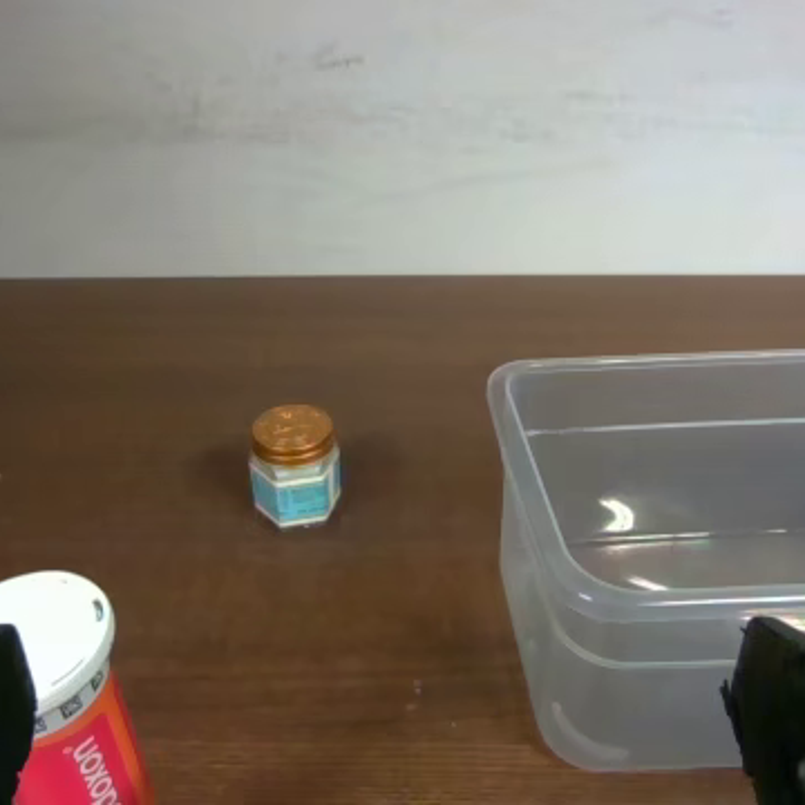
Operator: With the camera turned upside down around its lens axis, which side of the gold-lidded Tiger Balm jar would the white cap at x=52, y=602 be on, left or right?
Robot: Right
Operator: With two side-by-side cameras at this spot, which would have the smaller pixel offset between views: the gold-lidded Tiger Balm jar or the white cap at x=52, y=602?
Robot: The gold-lidded Tiger Balm jar
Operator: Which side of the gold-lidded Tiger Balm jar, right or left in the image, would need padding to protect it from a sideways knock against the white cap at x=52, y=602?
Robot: Left
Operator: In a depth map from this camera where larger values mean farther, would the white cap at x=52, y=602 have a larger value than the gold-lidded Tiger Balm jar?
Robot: No
